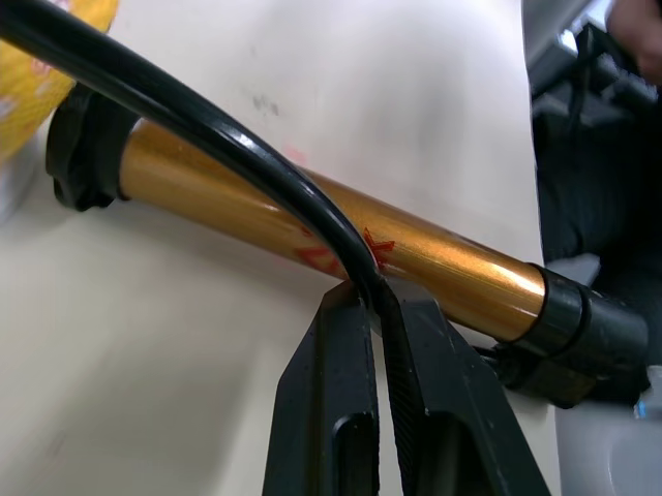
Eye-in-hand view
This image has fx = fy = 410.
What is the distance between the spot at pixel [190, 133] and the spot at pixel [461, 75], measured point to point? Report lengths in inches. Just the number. 9.3
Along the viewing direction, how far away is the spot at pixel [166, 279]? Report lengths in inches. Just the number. 4.8
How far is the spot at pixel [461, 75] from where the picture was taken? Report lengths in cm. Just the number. 25.7
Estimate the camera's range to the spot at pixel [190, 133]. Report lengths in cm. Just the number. 6.6
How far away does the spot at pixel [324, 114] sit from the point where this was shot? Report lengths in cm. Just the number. 18.8
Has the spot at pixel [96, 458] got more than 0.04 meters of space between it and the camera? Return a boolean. true
